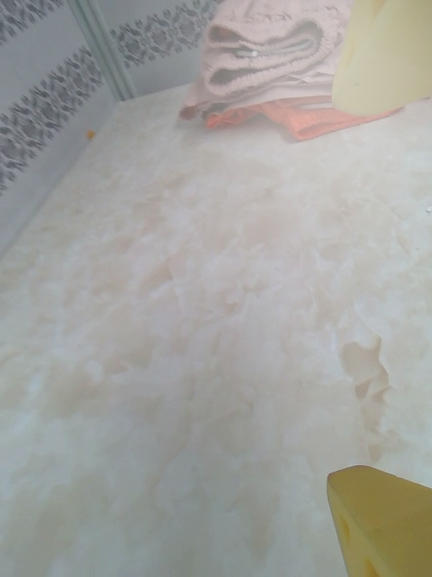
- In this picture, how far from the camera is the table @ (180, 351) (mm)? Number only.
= 276
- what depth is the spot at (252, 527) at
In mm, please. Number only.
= 188
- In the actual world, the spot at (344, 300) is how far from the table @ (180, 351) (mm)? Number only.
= 129
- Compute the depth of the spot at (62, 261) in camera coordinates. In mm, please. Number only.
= 407
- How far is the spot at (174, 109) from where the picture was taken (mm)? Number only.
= 605
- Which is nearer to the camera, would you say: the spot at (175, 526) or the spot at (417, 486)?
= spot at (417, 486)
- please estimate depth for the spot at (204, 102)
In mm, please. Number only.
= 447
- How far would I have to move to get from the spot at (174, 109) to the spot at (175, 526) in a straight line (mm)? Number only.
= 608
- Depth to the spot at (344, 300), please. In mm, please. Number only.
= 261
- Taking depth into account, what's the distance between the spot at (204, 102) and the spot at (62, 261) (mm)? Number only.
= 265
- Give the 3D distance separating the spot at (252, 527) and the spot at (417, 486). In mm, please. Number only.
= 130
